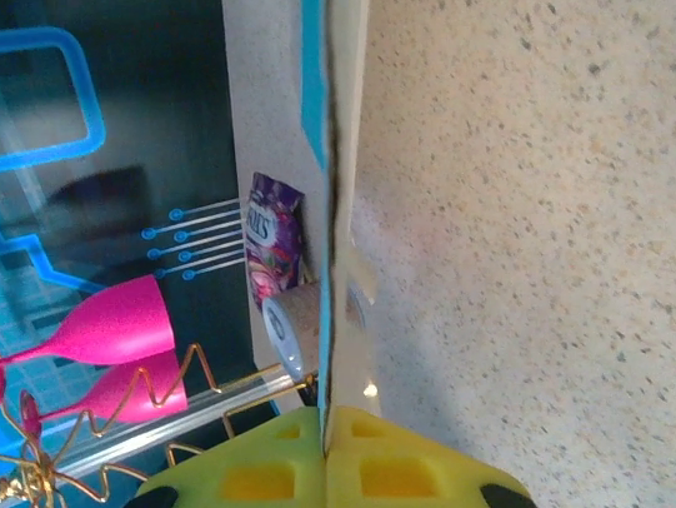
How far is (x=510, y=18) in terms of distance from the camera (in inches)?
7.67

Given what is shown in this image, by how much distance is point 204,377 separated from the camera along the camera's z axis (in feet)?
2.867

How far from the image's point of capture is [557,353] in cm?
22.6

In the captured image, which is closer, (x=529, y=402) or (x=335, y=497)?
(x=335, y=497)

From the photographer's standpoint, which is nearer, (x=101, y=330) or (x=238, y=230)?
(x=101, y=330)

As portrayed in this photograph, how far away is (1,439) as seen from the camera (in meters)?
0.721

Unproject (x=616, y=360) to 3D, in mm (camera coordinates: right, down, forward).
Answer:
(112, 43, 199)

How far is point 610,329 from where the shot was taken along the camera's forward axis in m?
0.197

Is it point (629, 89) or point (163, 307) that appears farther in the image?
point (163, 307)

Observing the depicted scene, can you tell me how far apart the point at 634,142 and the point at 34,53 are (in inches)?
19.53

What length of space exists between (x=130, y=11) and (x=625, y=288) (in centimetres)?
48.0

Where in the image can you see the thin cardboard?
[347, 134]

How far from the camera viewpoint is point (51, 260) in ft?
1.908

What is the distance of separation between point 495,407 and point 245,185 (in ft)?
1.394

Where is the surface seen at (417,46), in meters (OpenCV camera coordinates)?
(0.040, -0.105, 0.249)

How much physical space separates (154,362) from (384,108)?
1.301 ft

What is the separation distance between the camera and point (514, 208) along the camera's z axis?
8.80 inches

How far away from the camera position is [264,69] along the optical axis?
44.0 centimetres
